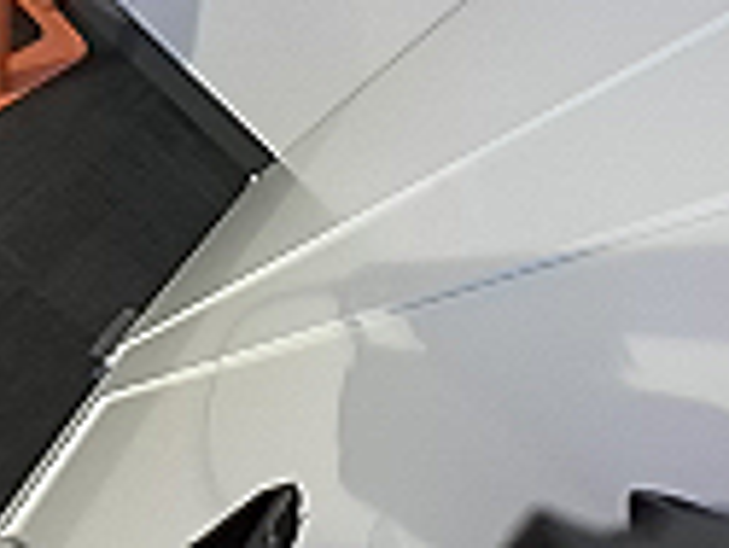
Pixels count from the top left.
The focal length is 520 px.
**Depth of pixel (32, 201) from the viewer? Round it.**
90 centimetres

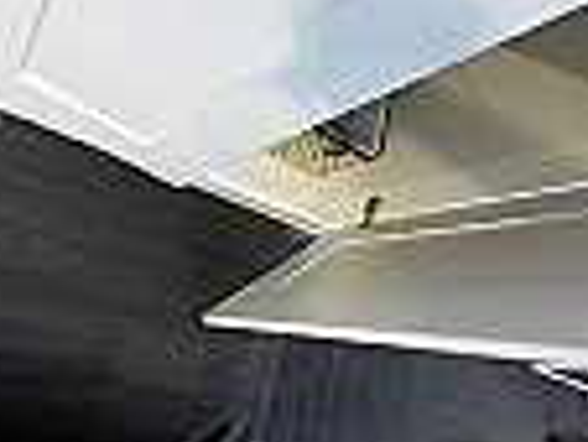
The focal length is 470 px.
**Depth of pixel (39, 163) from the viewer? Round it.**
82 centimetres

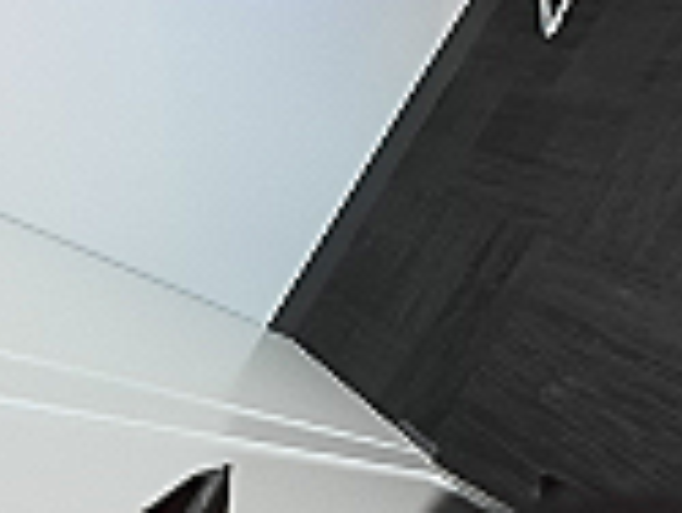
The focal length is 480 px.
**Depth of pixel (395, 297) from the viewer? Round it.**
117 centimetres

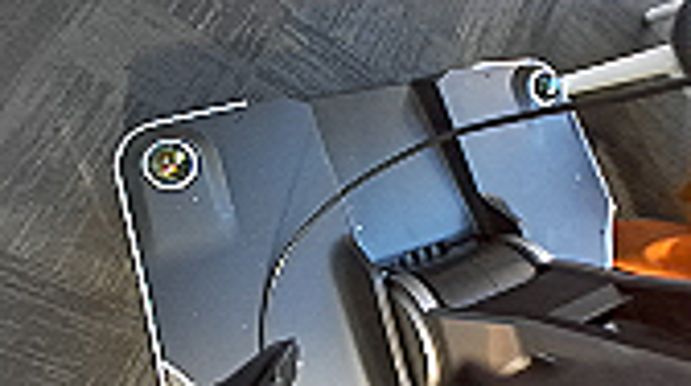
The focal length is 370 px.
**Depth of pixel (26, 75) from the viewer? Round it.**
58 centimetres

